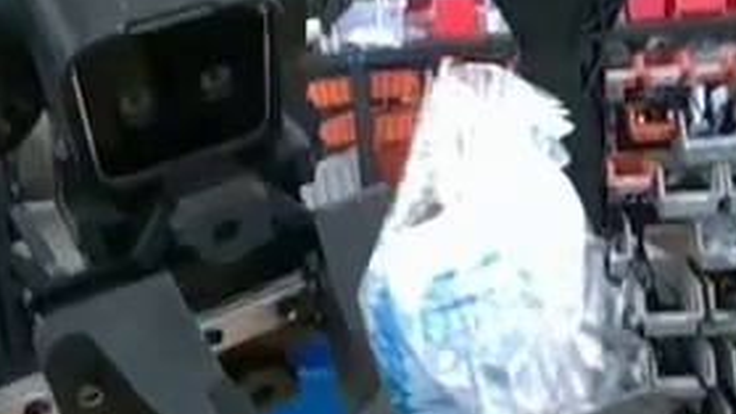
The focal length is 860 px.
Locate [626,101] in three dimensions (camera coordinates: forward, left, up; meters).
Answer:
(2.093, -0.641, 0.261)

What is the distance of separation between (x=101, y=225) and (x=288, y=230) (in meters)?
0.043

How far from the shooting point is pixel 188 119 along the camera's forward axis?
7.73 inches

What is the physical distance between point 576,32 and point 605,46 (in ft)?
0.067

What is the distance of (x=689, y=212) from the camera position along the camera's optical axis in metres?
2.015

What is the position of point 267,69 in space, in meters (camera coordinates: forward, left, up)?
(0.198, 0.023, 0.032)

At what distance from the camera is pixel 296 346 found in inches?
8.33

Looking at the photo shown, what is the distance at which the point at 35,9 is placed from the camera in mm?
189

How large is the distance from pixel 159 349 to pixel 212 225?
3.6 cm

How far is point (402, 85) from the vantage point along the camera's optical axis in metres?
2.460

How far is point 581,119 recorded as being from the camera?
0.492m

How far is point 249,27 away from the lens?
188 mm

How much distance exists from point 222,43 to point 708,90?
2008 mm

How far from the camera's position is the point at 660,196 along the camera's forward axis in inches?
80.05

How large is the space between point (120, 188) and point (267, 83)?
41 millimetres

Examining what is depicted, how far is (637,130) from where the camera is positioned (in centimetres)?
206.5

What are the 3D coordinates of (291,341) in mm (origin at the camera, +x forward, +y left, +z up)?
(210, 19, -33)
